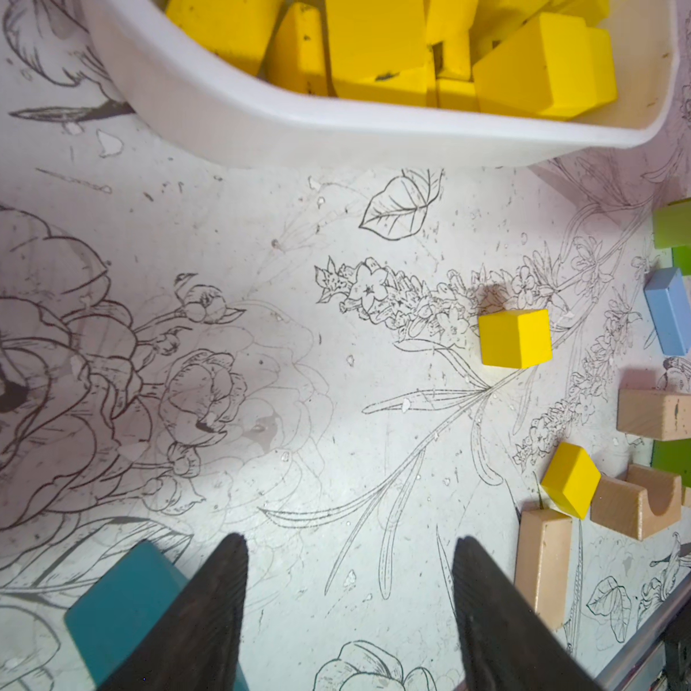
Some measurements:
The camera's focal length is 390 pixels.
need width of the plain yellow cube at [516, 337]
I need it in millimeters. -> about 34 mm
